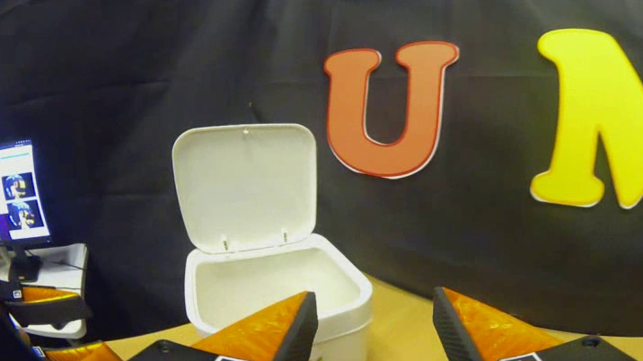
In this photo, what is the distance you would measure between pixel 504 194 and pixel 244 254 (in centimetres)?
40.6

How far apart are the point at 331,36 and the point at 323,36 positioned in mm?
26

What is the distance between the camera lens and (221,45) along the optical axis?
649 mm

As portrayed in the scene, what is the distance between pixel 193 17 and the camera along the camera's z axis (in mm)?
636

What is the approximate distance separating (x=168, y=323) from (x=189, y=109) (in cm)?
93.2

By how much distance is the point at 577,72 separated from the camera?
263 millimetres

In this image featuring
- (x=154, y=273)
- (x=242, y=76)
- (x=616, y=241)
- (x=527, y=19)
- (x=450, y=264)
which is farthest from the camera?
(x=154, y=273)

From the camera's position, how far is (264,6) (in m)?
0.672

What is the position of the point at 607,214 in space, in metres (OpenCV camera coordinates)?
(0.408, 0.065, 0.262)

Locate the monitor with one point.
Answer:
[3,193]

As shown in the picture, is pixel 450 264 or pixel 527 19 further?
pixel 450 264

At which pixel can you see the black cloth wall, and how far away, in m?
(159,58), 0.695 m

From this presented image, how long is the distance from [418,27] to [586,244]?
1.698ft

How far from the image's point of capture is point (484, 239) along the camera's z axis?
16.79 inches

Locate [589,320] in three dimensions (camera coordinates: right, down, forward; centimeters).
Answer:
(47.6, 31.9, 29.8)

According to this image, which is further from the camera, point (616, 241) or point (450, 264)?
point (450, 264)

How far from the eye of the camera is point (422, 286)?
55.4cm

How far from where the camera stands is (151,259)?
88.9 centimetres

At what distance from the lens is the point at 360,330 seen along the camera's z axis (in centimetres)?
29.2
